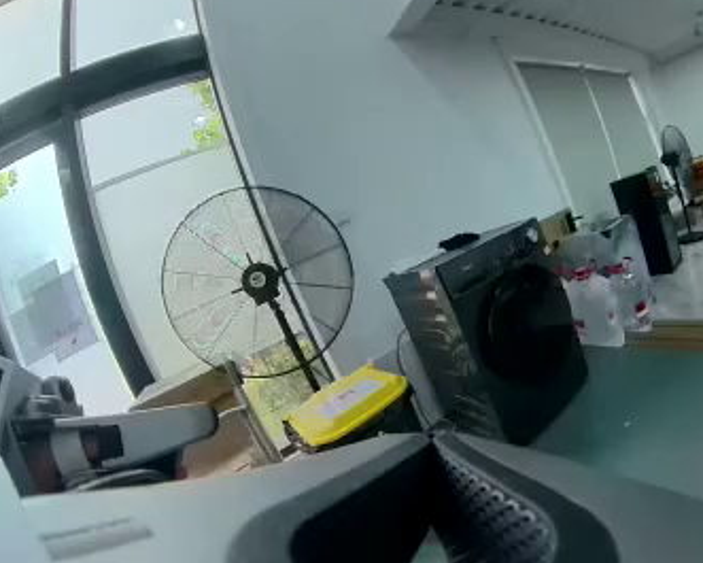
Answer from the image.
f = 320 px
Tell me how far into the scene the washing machine @ 489,332 sits, measured from the camera. Report lengths in feet. Number only.
3.5
If I'm looking through this camera, how far away is the spot at pixel 476,111 (feet)? Number only.
7.1
I want to know how far the washing machine @ 489,332 is from the spot at pixel 432,364. Report lengths in feet. Number only.
1.4
Work out how far the spot at pixel 697,266 is from the camera's viewpoint. Report lengths in feet. Number only.
6.3
Roughly how much farther back than the spot at pixel 536,387 is the spot at pixel 432,364 (feet)? Number only.
1.0
How much is the distance from the spot at pixel 597,440 to the spot at pixel 536,387 (feet)? Number only.
1.1
please estimate depth for the spot at pixel 597,440
Report lengths in feet. Number only.
3.0
